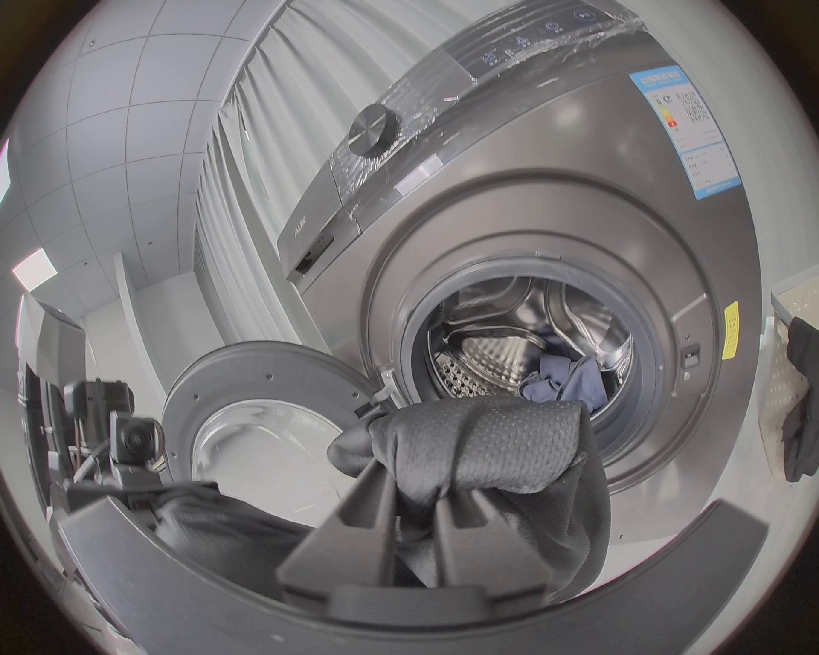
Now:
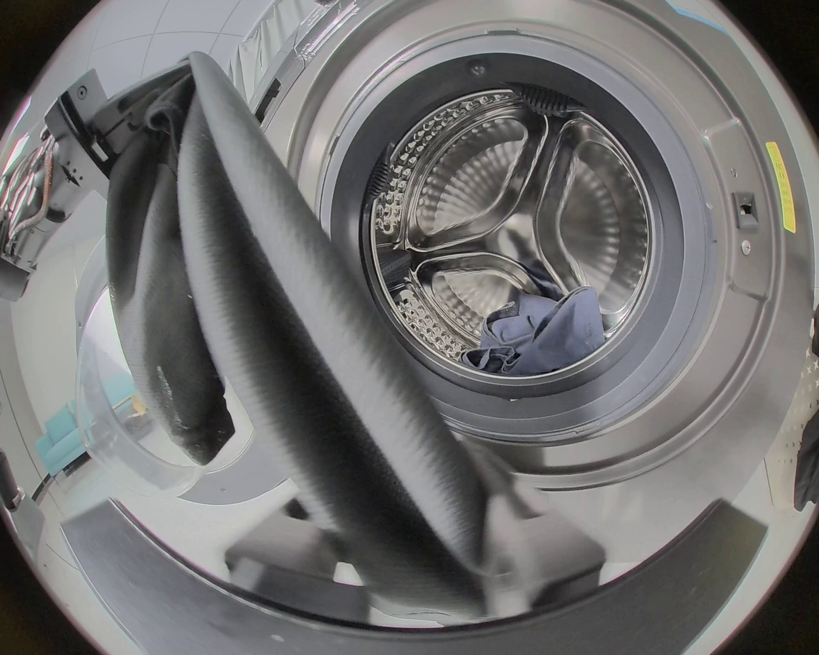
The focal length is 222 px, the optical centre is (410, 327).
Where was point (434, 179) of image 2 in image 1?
hidden
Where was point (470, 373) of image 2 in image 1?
hidden
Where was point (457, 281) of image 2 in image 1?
[483, 343]
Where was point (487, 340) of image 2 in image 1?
[521, 402]
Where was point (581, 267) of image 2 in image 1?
[582, 321]
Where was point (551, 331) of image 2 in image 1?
[566, 396]
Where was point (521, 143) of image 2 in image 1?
hidden
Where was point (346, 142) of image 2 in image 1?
[422, 315]
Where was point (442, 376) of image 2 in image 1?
hidden
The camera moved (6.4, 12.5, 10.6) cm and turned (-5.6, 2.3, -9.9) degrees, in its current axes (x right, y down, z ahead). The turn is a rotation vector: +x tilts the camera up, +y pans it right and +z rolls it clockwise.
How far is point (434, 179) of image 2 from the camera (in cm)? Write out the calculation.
In image 1: hidden, so can't triangulate
Depth ≈ 41.7 cm
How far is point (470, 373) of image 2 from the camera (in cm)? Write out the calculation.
In image 1: hidden, so can't triangulate
Depth ≈ 26.9 cm
